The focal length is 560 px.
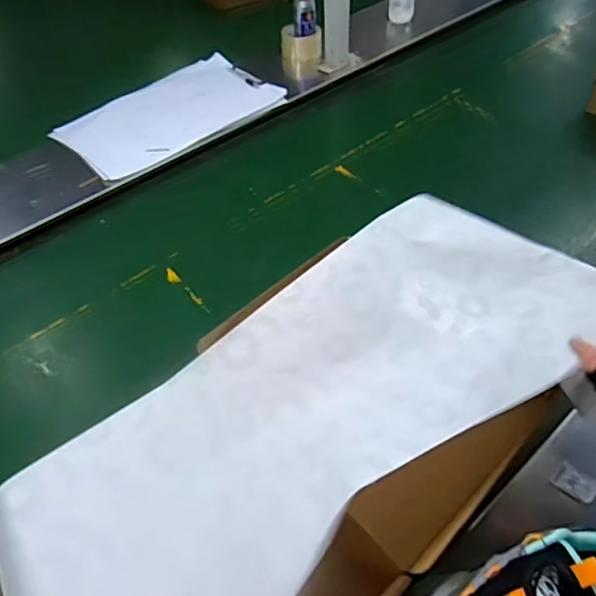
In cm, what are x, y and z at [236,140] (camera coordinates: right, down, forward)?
(-13.2, -33.9, 118.5)

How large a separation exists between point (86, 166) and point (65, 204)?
0.097 meters

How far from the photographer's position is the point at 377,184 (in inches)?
41.73

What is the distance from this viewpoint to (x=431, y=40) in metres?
1.453

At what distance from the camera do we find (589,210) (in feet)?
3.436

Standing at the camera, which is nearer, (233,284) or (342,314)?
(342,314)

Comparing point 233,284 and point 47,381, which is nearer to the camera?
point 47,381

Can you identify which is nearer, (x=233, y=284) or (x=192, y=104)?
(x=233, y=284)

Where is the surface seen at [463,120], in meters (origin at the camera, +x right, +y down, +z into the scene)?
(0.371, -0.399, 1.233)

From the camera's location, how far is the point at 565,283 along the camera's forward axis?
2.002ft

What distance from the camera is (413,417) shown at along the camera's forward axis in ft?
1.621

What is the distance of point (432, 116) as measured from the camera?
1.254 m

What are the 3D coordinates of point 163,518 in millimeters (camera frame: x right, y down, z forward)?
(-128, 210, 539)

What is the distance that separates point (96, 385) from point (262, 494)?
1.245ft

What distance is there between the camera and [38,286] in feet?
2.946

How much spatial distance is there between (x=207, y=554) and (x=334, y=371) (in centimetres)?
22.1

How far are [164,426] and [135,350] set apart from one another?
0.825ft

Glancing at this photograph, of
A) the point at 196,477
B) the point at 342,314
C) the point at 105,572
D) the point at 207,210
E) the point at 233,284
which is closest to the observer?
the point at 105,572

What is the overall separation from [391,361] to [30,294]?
0.605 metres

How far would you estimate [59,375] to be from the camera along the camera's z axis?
79.5 centimetres

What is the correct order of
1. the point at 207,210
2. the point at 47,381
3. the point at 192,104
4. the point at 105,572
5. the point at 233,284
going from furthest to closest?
the point at 192,104, the point at 207,210, the point at 233,284, the point at 47,381, the point at 105,572

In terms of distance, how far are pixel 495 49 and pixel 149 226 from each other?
1080 mm

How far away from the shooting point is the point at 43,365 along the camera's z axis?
80.1cm
